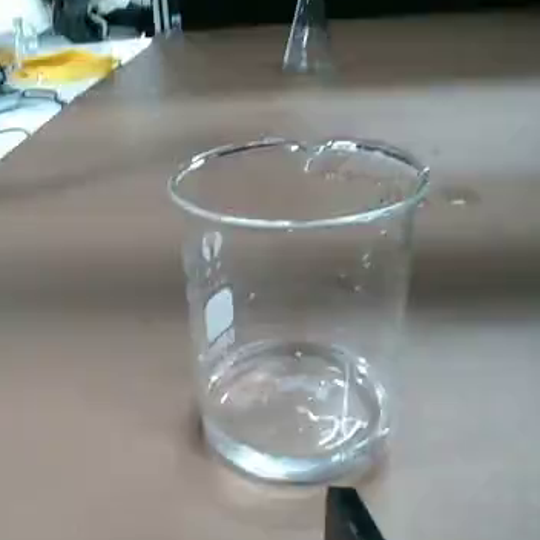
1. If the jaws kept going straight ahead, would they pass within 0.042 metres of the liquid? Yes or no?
no
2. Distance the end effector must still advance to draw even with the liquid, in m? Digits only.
0.096
